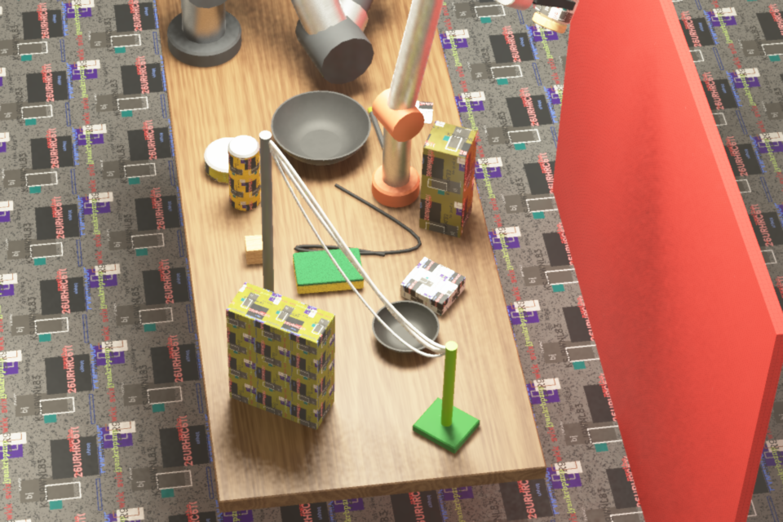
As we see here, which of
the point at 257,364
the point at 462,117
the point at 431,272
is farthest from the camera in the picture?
the point at 462,117

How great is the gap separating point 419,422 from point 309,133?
0.681m

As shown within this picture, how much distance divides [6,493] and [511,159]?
1361 mm

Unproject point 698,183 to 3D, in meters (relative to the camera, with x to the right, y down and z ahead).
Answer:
(0.499, -0.125, 3.749)

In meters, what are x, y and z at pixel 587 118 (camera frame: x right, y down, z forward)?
(0.387, -0.281, 4.551)

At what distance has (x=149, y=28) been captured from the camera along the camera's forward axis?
17.386 feet

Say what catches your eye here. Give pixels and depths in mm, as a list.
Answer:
- block (254, 249): 3806 mm
- bowl (320, 126): 4051 mm

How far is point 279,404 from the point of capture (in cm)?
359.1

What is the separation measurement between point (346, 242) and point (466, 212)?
8.18 inches

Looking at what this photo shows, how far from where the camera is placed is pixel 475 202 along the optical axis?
394.0 centimetres

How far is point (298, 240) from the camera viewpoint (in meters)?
3.870

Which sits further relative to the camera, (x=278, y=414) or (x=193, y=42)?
(x=193, y=42)

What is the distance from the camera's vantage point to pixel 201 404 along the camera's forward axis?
14.911 ft

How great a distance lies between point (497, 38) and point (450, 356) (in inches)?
77.16

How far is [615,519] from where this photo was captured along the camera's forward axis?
437.9 cm

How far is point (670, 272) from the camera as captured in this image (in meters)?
3.997

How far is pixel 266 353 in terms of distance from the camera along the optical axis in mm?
3514

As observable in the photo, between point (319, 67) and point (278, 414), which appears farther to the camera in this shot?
point (319, 67)
